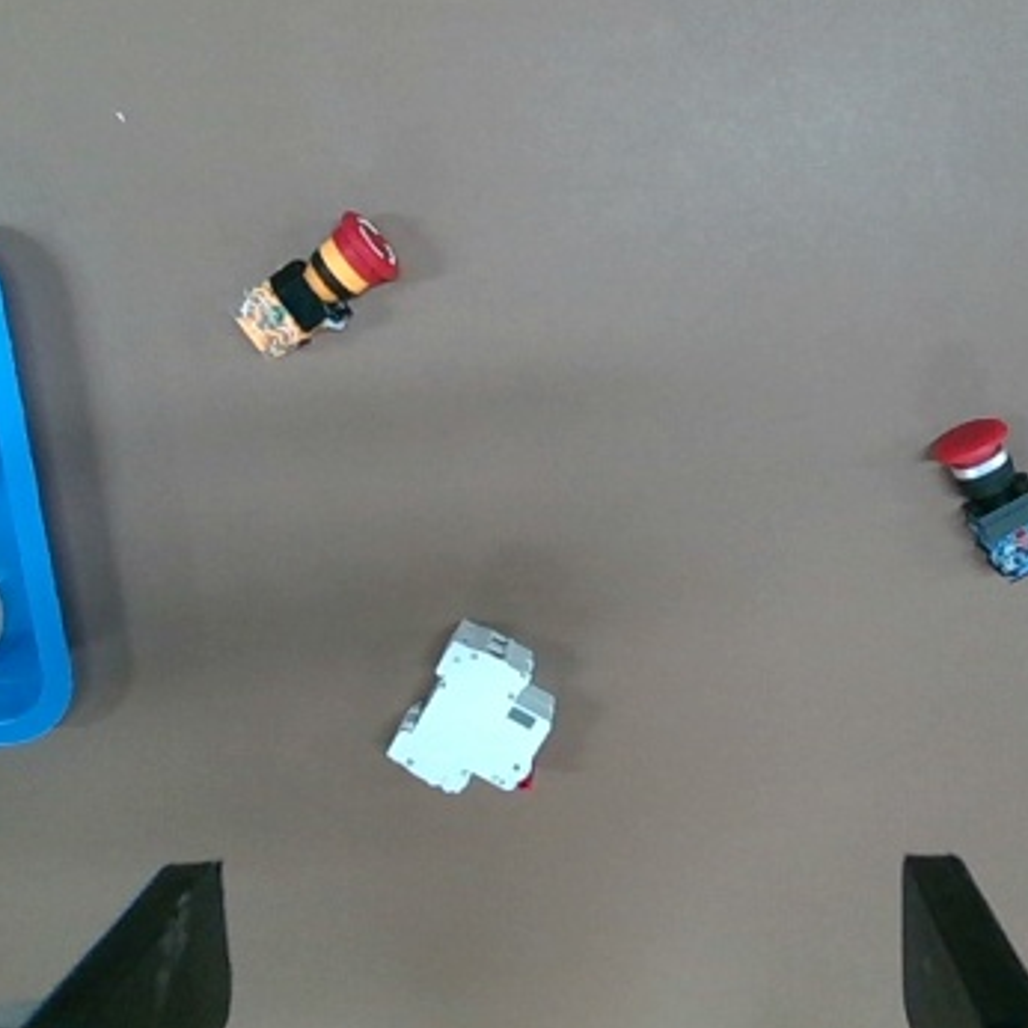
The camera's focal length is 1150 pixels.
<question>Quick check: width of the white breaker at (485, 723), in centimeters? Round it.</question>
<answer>6 cm.</answer>
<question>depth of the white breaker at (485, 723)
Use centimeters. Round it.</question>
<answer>59 cm.</answer>
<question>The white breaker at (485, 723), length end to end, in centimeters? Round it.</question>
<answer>8 cm.</answer>
